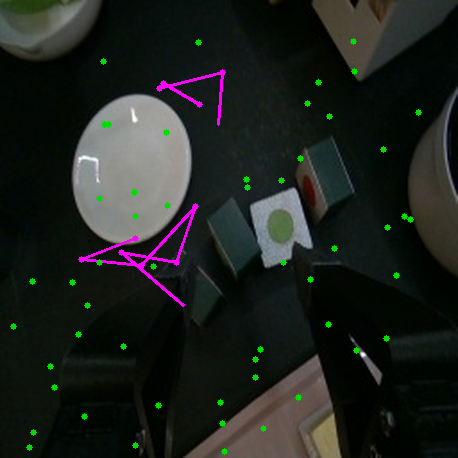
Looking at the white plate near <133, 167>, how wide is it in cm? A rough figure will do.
Approximately 10 cm.
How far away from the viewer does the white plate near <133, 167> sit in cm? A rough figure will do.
23 cm from the camera.
